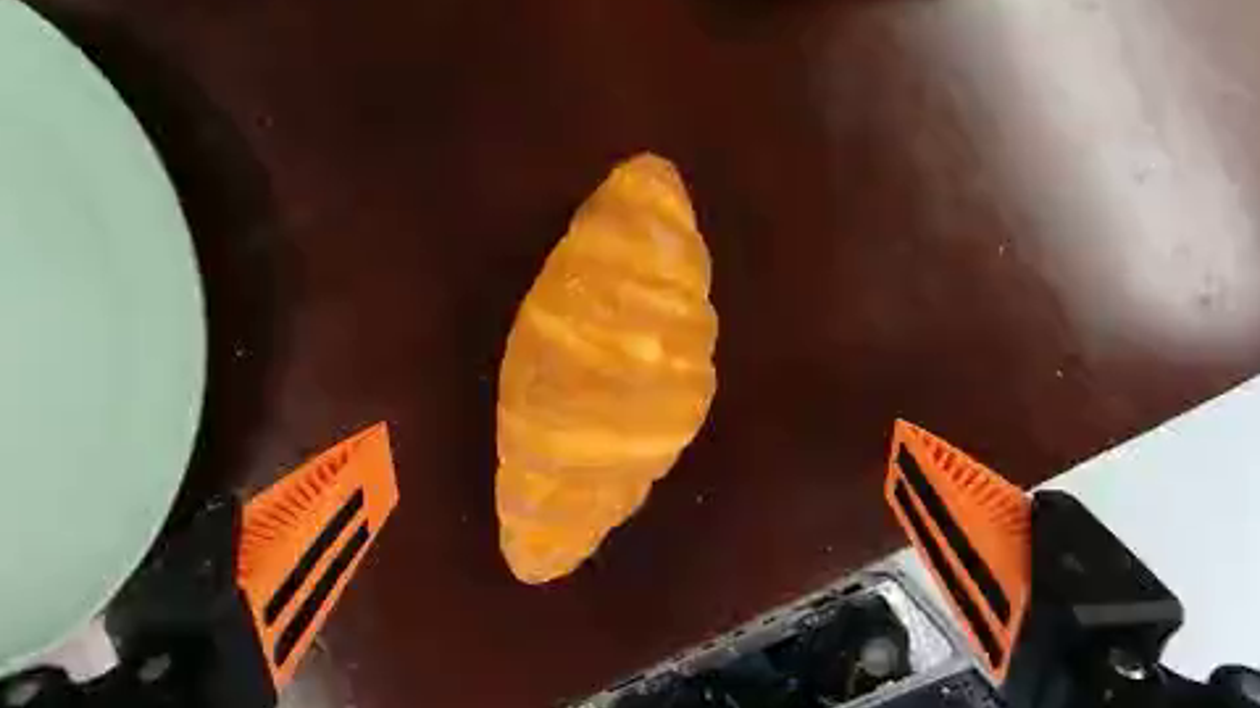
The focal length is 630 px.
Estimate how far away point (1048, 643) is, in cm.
11.0
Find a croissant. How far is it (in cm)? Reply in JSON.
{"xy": [606, 377], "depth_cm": 18.1}
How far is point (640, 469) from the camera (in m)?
0.19
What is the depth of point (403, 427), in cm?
22.6
